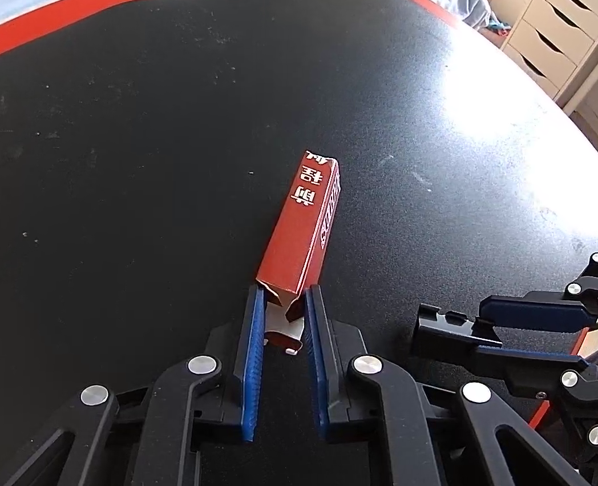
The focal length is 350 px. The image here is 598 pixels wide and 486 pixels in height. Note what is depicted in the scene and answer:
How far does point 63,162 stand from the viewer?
0.163 metres

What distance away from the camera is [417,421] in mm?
62

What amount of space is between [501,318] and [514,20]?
7.250 ft

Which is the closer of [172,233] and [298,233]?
[298,233]

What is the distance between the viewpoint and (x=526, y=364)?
112 mm

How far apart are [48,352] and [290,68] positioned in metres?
0.237

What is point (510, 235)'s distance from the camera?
0.207 m

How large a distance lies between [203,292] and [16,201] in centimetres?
12.0

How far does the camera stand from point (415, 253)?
18.4cm

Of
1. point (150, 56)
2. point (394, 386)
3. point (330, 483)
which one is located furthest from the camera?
point (150, 56)

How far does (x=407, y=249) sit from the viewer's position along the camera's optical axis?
0.603ft

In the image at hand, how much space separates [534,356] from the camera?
0.363 ft

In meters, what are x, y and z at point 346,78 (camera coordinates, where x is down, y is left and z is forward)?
(-0.123, -0.037, 0.244)

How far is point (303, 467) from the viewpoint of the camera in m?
0.125

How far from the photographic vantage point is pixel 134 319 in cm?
13.9

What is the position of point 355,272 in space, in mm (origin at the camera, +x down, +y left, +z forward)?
(15, -28, 172)

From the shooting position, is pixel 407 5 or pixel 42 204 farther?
pixel 407 5

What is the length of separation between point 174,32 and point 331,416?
0.942ft

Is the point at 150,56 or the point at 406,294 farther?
the point at 150,56

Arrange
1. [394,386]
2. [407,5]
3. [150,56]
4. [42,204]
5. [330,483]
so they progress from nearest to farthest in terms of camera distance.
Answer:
[394,386]
[330,483]
[42,204]
[150,56]
[407,5]

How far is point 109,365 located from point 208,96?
16.9 centimetres

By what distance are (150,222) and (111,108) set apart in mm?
91

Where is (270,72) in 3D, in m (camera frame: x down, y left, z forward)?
(-0.121, 0.020, 0.230)
